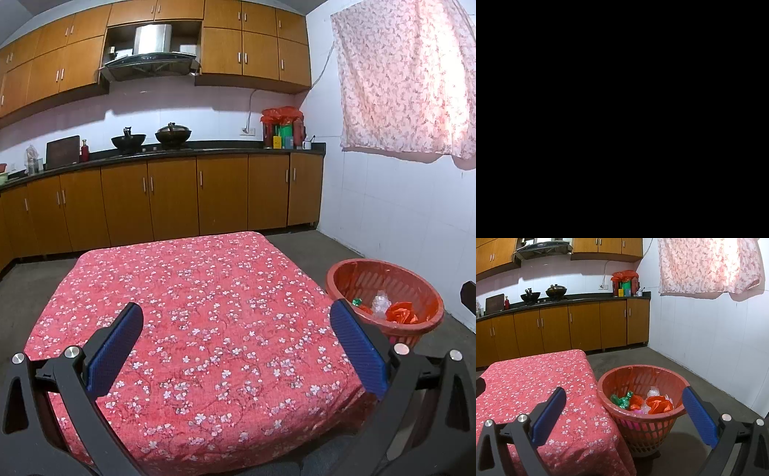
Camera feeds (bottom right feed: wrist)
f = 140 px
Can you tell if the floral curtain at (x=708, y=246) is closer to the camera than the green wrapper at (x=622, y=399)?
no

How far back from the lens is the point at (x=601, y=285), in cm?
About 212.6 cm.

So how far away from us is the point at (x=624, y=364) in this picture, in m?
Roughly 1.669 m from the viewpoint.

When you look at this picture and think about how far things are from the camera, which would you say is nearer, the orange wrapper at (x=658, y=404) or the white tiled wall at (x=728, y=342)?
That's the orange wrapper.

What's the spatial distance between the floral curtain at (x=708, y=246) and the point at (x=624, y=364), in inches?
My estimate is 62.6 in.

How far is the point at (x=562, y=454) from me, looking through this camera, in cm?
19.9 cm from the camera.

